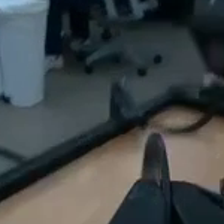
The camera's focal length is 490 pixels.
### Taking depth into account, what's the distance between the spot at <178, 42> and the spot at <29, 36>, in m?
1.865 meters

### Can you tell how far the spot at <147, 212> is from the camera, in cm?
8.6 centimeters.

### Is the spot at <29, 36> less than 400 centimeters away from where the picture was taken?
Yes.

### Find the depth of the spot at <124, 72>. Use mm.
The camera is 3650 millimeters from the spot at <124, 72>.

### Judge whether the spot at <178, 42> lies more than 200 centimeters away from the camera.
Yes.

